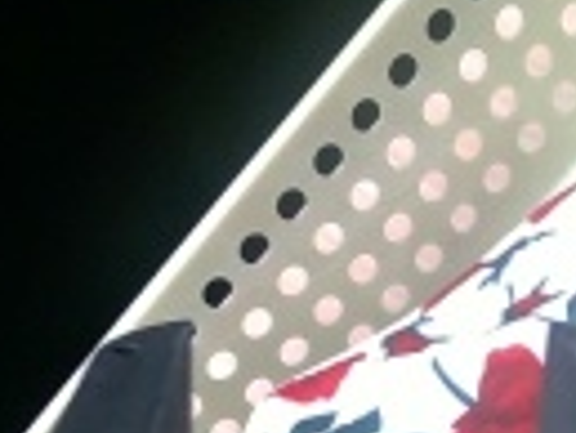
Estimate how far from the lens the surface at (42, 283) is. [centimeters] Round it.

94 centimeters

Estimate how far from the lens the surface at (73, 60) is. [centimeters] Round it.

86 centimeters

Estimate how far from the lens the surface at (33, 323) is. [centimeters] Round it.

96 centimeters

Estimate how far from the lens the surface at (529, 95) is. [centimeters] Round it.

28 centimeters

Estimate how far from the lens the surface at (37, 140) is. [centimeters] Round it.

88 centimeters

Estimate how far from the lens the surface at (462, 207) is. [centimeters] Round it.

28 centimeters

